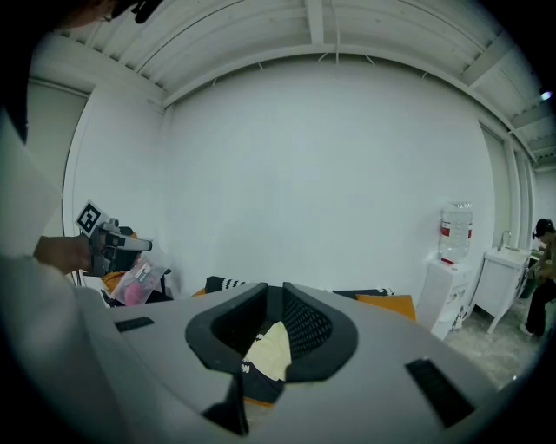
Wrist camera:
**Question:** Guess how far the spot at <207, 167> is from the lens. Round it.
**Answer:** 108 centimetres

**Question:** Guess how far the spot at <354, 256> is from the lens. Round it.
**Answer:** 83 centimetres

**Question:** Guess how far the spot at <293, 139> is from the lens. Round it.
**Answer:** 89 centimetres

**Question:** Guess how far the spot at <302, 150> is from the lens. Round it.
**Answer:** 88 centimetres

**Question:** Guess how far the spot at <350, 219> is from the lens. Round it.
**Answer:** 83 centimetres

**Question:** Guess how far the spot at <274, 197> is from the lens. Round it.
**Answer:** 95 centimetres

